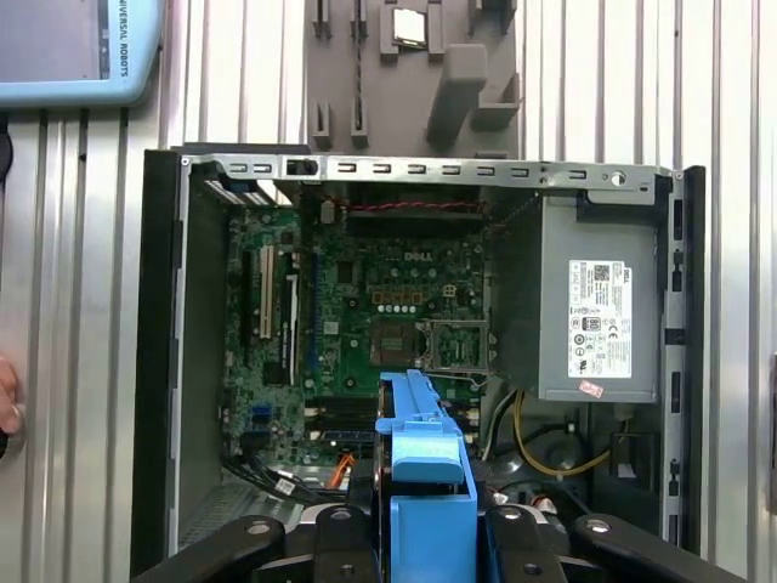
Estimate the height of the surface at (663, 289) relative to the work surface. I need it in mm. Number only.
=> 168
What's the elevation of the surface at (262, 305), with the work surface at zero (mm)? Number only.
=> 36
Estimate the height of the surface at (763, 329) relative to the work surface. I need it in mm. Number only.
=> 0
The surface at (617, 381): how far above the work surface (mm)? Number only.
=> 162
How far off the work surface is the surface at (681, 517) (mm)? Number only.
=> 171
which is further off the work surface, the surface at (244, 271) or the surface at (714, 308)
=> surface at (244, 271)
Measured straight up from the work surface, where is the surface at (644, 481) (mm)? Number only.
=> 160
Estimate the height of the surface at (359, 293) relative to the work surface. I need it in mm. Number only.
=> 21
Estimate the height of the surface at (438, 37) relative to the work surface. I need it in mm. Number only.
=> 17
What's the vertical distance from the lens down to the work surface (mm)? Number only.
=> 478
